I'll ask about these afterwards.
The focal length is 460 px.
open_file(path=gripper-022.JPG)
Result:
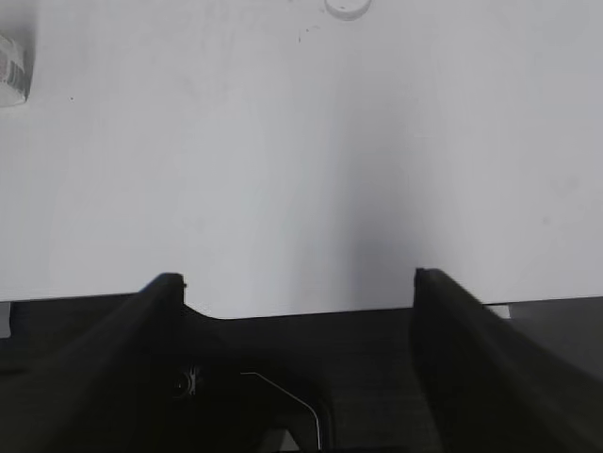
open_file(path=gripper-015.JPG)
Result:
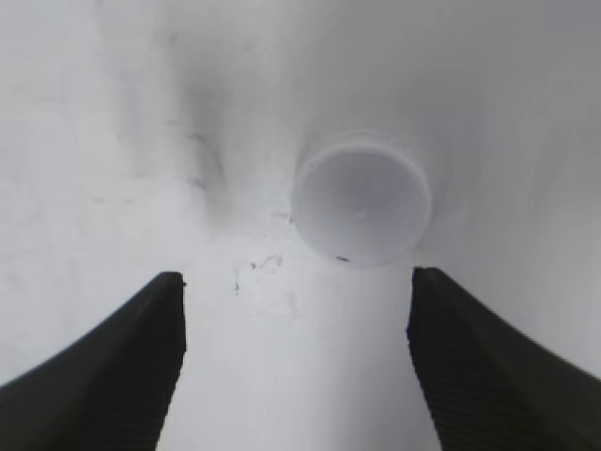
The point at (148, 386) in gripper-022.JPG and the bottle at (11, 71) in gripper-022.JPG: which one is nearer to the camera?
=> The point at (148, 386) in gripper-022.JPG.
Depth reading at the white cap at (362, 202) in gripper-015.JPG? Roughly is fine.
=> 13 cm.
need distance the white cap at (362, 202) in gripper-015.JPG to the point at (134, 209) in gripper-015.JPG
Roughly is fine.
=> 7 cm.
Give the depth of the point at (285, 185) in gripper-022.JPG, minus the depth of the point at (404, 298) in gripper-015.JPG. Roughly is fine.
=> 22 cm.
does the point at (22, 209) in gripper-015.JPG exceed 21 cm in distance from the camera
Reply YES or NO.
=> NO.
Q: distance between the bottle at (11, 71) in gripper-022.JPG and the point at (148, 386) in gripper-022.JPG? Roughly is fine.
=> 38 cm.
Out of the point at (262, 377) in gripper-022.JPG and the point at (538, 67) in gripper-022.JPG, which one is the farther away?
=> The point at (262, 377) in gripper-022.JPG.
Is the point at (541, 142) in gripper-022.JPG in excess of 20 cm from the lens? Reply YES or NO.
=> YES.
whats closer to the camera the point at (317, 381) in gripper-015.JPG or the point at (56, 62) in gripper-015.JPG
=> The point at (56, 62) in gripper-015.JPG.
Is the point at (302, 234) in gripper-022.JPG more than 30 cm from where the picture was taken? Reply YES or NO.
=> YES.
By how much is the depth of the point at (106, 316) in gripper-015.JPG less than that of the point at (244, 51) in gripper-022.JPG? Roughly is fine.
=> 23 cm.
